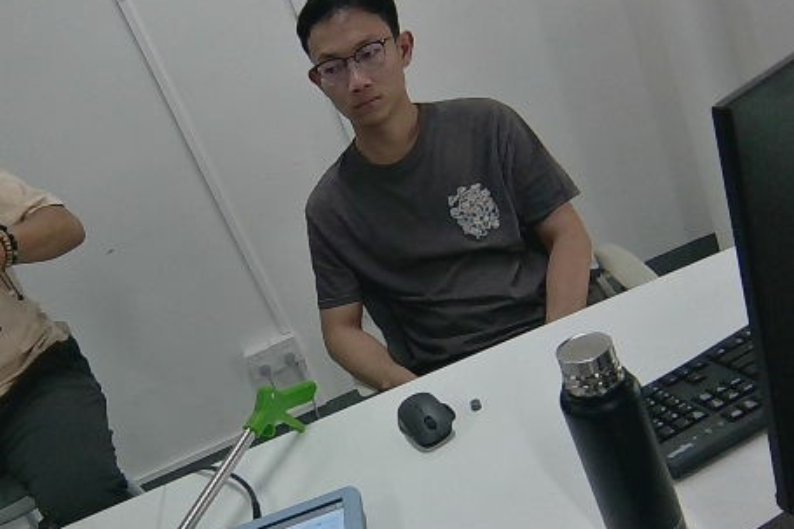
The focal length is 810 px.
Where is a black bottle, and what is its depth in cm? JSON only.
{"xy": [599, 398], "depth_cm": 69.8}
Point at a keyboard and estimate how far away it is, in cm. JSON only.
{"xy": [704, 405], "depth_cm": 87.7}
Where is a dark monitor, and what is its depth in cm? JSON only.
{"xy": [777, 126], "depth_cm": 45.6}
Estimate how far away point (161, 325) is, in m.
2.48
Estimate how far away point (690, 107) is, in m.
2.01
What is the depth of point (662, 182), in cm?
239.6
